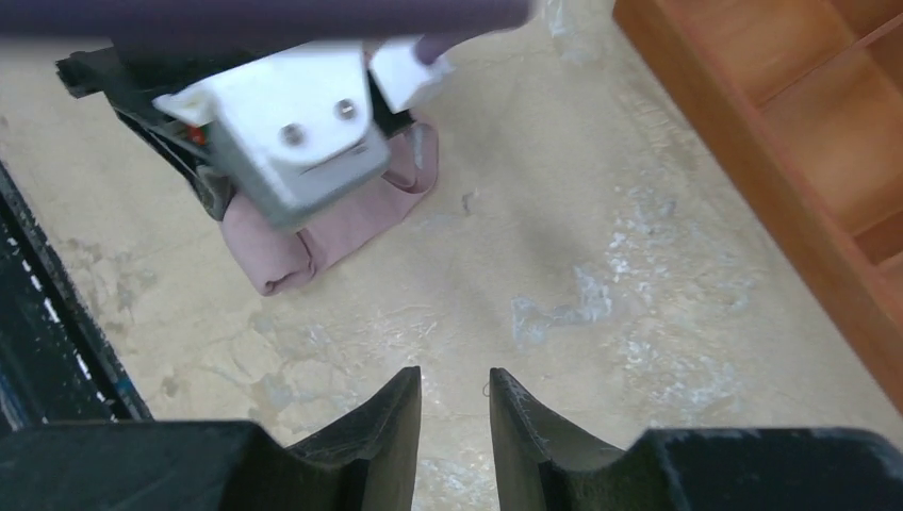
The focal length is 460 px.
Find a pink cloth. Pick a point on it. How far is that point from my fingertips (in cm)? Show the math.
Where the fingertips would meet: at (452, 375), depth ≈ 14.6 cm
Pink cloth: at (280, 258), depth ≈ 26.8 cm
Ahead = object depth − fingertip depth = 26.8 − 14.6 = 12.2 cm
Right of the fingertips ≈ -10.2 cm
Down from the fingertips ≈ -3.8 cm
Distance = √(ahead² + right² + down²) = √(12.2² + (-10.2)² + (-3.8)²) = 16.3 cm
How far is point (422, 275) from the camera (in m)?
0.28
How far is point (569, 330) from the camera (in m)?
0.26
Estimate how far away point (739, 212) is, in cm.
24.7
